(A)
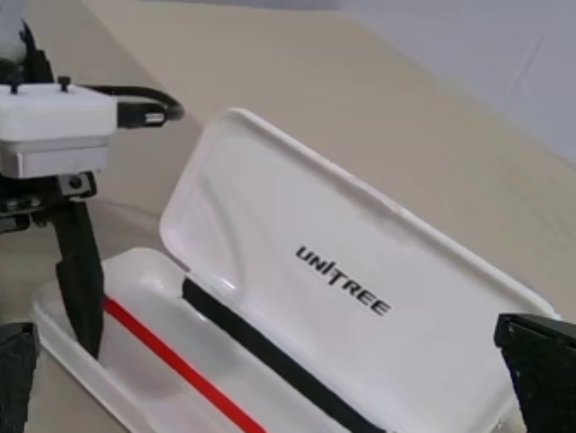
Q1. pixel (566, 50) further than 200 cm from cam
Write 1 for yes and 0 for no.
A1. 0

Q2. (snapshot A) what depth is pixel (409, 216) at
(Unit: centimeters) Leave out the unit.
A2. 31.2

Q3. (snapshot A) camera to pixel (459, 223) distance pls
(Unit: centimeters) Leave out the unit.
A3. 55.2

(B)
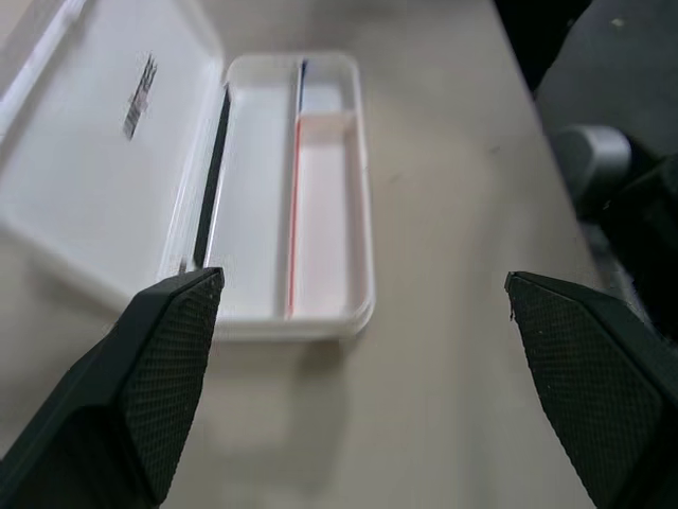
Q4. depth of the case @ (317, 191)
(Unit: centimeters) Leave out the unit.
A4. 22.4

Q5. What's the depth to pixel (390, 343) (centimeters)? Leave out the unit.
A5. 17.7

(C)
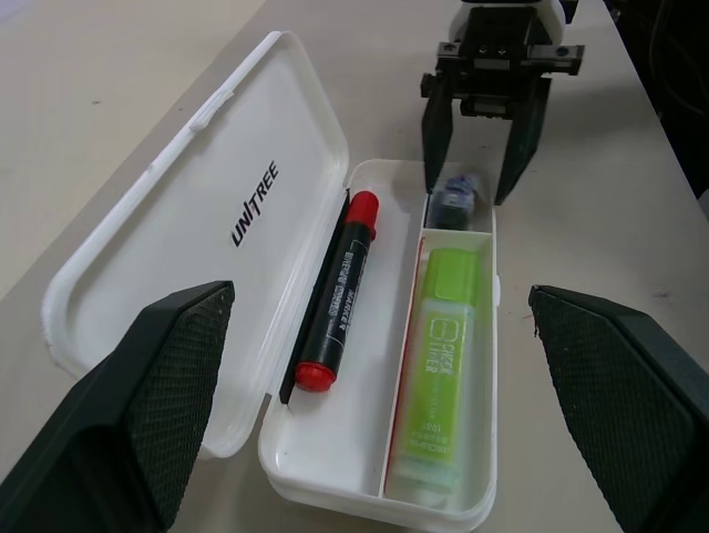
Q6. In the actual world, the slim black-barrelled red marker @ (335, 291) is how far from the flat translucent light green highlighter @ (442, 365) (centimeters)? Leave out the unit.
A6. 5.8

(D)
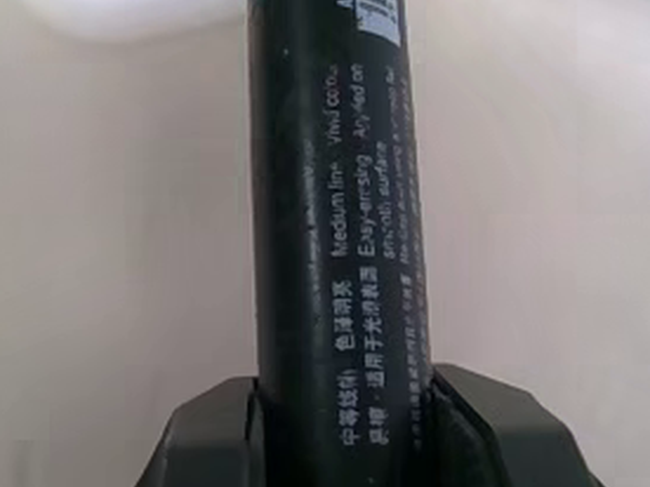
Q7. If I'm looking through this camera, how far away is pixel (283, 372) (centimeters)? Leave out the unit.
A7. 8.6

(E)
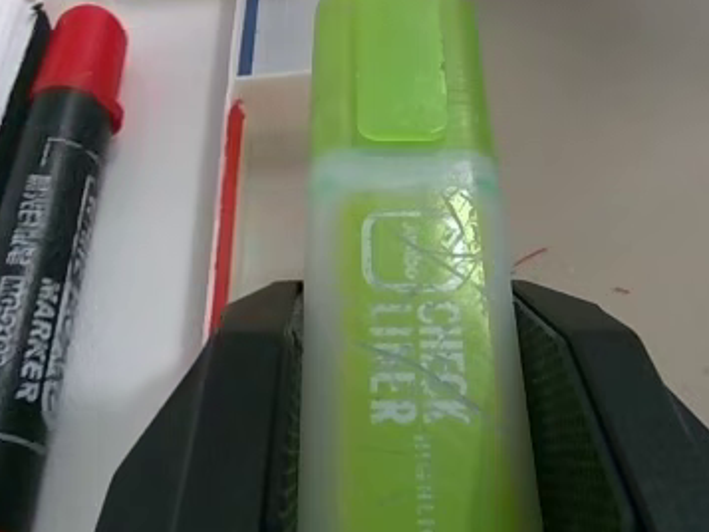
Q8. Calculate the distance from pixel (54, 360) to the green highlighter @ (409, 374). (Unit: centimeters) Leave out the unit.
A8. 7.1

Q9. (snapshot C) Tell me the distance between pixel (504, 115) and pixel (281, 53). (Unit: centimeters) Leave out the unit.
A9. 13.0

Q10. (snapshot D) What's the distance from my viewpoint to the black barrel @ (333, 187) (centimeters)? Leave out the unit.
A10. 9.1

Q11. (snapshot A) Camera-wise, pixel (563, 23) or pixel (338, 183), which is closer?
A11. pixel (338, 183)

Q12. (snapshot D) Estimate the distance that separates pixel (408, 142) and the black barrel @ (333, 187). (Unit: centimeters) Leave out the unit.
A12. 1.1

